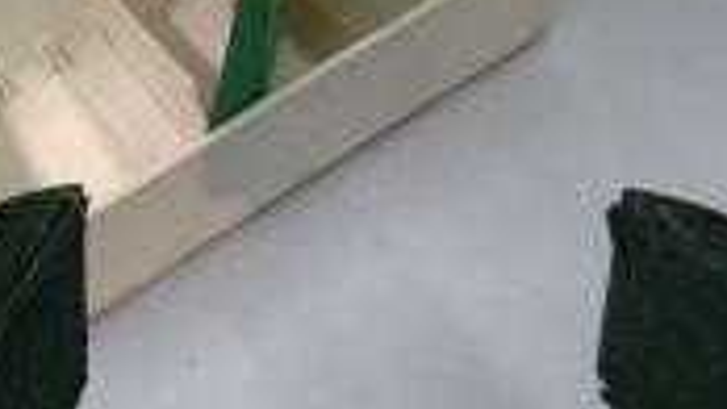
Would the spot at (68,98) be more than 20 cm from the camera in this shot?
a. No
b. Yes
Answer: b
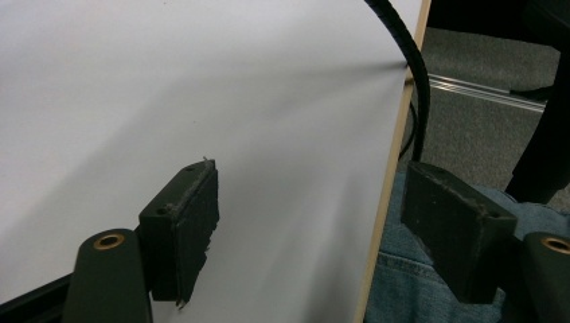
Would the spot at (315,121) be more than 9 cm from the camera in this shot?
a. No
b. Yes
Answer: b
